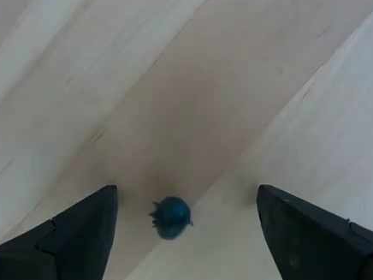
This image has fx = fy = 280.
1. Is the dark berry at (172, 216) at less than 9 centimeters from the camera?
nope
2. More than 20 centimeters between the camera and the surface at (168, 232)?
nope
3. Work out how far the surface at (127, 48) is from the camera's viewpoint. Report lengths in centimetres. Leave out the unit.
10.0
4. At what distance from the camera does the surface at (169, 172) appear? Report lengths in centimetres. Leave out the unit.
10.9
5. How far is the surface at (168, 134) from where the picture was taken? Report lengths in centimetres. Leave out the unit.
10.6
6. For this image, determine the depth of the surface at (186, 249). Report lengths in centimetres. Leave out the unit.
11.4
